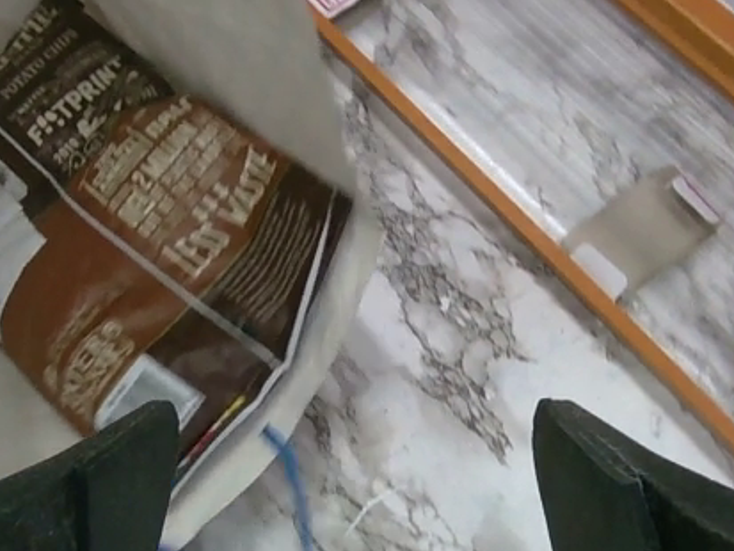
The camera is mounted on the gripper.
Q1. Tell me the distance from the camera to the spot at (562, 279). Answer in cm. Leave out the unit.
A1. 38.0

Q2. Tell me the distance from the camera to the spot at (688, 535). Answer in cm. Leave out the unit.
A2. 7.6

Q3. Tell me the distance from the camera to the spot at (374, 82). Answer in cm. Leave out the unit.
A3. 42.0

